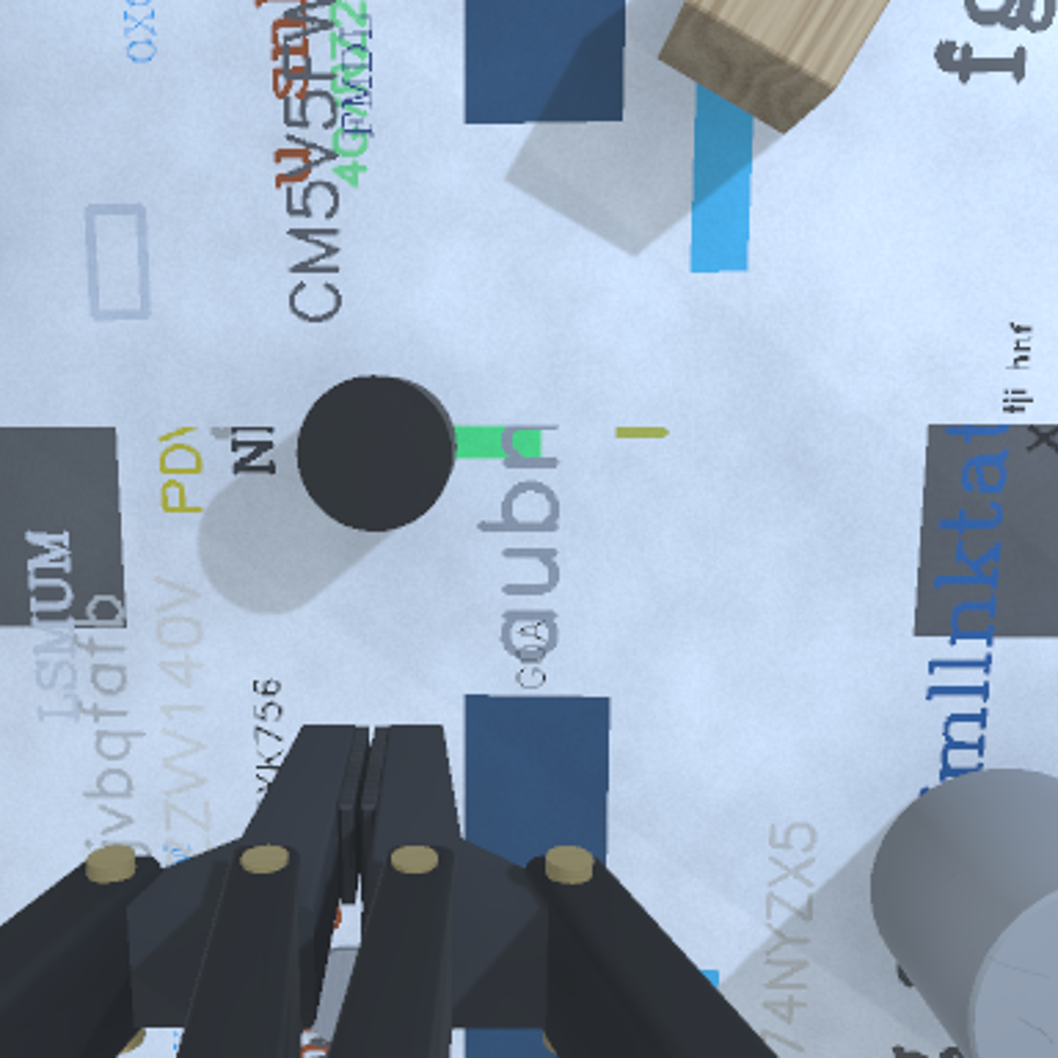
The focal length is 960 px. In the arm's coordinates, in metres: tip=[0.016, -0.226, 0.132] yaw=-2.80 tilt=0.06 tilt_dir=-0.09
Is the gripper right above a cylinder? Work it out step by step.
Cylinder: at (376, 453)
Spot straight below the gripper: (407, 657)
Gap right in the picture ≈ -0.004 m
Gap up in the picture ≈ 0.043 m
Picture right, in the arm's axes = (cos(yaw), sin(yaw)) = (cos(-2.80), sin(-2.80)) = (-0.942, -0.335)
Picture up, in the arm's axes = (-sin(yaw), cos(yaw)) = (0.335, -0.942)
Move = gap right * picture right + gap up * picture up = -0.004 * (-0.942, -0.335) + 0.043 * (0.335, -0.942) = (0.018, -0.039) m
New position = tip + move = (0.016, -0.226) + (0.018, -0.039) = (0.034, -0.265) m
Length of the move = sqrt(0.018^2 + (-0.039)^2) = 0.043 m
Lined up (within 0.02 m)? 0.043 >= 0.02, so no
